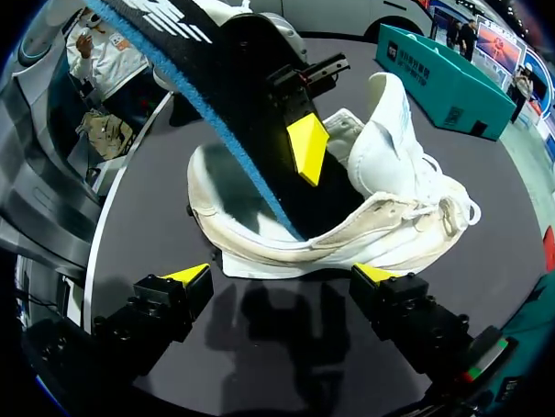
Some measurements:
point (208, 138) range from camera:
29.5 centimeters
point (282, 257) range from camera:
11.8 centimeters
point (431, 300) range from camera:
5.9 centimeters
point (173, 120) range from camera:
34.5 centimeters
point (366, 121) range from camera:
28.0 centimeters
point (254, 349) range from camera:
15.1 centimeters
